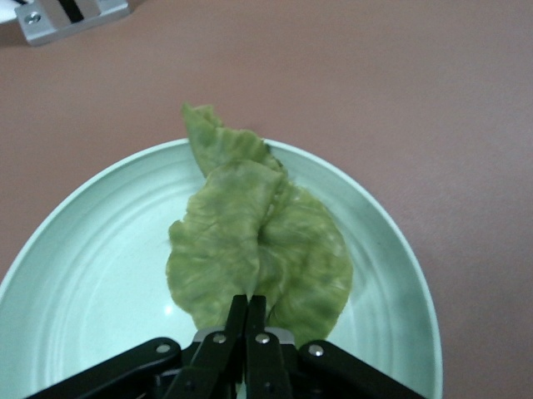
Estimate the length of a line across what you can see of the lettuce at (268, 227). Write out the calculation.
True span ≈ 8.5 cm
Opposite edges: (182, 218), (342, 236)
Span in the image = √((342 - 182)² + (236 - 218)²) = 161 px
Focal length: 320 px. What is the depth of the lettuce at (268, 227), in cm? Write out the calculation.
Depth = focal length · true span / span in the image = 320 · 8.5 / 161 = 16.9 cm
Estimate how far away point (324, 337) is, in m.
0.157
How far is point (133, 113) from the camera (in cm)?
22.1
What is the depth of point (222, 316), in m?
0.156
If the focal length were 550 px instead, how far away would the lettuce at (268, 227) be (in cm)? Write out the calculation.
Depth = focal length · true span / span in the image = 550 · 8.5 / 161 = 29.0 cm
